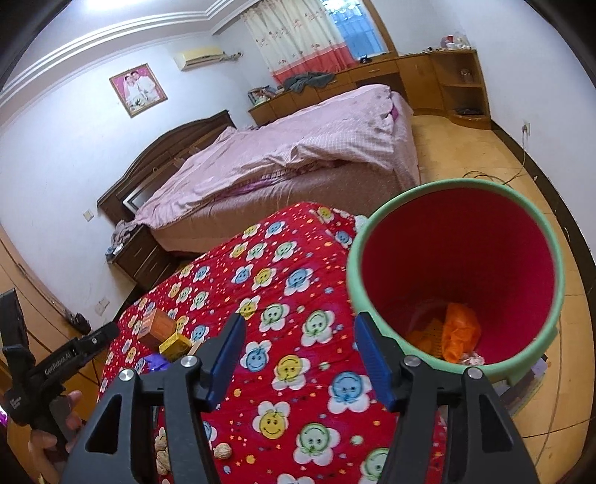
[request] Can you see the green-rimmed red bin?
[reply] yep
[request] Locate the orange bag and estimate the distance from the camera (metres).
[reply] [460, 329], 0.3 m
